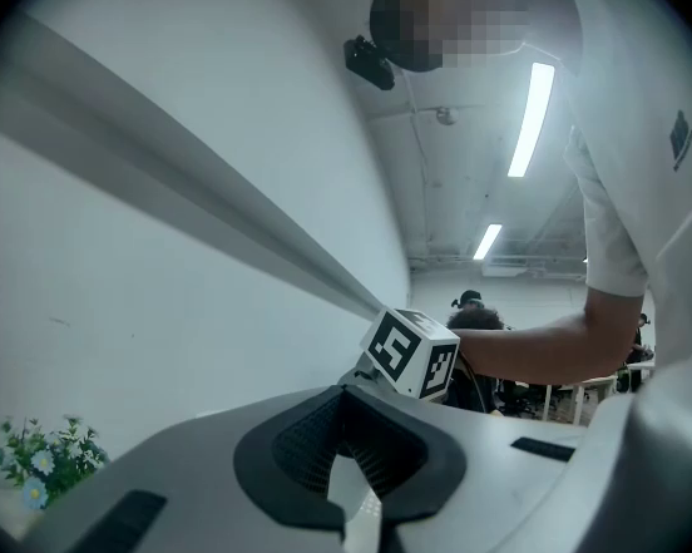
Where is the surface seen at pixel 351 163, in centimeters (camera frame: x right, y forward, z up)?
(4.3, 132.8, 85.3)

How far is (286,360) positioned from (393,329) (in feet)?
2.605

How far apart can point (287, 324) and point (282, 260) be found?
30.4cm

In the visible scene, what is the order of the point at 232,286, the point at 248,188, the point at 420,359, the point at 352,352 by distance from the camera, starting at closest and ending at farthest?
1. the point at 420,359
2. the point at 248,188
3. the point at 232,286
4. the point at 352,352

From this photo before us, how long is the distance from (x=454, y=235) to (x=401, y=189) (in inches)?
71.42

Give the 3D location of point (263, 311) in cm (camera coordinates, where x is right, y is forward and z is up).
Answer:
(-33.7, 73.3, -14.2)

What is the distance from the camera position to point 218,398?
48.9cm

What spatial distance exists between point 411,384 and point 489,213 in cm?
424.8

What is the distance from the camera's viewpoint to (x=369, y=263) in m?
1.554

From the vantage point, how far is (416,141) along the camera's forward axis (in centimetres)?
210.0

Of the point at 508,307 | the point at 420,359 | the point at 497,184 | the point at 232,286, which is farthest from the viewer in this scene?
the point at 508,307

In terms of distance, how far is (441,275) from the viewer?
15.620ft

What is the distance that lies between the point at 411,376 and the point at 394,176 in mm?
3075

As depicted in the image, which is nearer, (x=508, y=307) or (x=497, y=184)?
(x=497, y=184)

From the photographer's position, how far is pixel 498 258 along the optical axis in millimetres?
3956

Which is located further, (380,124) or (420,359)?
(380,124)

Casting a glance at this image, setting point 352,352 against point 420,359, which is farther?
point 352,352

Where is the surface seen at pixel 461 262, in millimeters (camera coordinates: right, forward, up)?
(2954, 4427, 381)

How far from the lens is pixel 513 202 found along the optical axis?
2.735m

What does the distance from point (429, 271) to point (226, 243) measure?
508.4 cm

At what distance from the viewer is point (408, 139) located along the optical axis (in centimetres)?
211.0

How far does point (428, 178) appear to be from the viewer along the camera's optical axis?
2756mm

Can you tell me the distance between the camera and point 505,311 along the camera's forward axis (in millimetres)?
3809
